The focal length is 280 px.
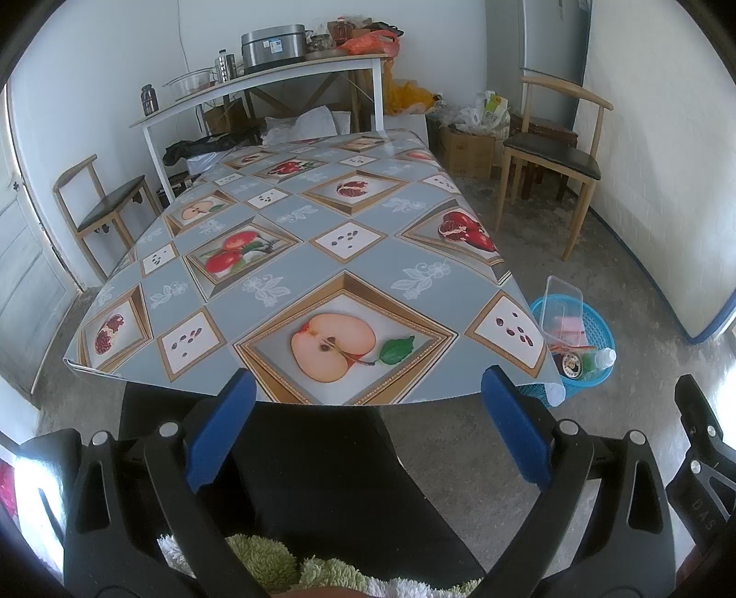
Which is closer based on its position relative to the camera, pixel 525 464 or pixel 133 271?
pixel 525 464

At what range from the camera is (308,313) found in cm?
24.7

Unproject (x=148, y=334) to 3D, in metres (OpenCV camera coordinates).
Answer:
(-0.240, 0.045, 0.235)

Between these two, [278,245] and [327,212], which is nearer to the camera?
[278,245]

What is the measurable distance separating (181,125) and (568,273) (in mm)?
2519

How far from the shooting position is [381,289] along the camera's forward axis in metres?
0.26

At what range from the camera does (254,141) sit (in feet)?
4.21

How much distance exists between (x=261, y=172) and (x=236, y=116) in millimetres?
1635

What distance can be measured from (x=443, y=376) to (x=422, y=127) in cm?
186.9

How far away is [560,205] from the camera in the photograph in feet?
4.34

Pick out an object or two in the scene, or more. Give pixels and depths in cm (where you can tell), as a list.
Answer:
- steel cooker (273, 43)
- white shelf (257, 78): 78.2 cm
- wooden chair (101, 207)
- blue trash basket (593, 331): 53.8 cm
- table (294, 220): 36.8 cm

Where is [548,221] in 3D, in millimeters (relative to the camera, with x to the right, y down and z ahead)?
(909, -361, 1201)

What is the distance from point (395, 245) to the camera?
0.31 metres

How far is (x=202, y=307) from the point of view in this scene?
260 millimetres

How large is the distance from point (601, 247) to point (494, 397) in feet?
4.89

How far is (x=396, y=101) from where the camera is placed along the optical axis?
1585mm

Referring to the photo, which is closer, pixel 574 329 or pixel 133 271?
pixel 133 271

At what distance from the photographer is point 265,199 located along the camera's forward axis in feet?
1.42
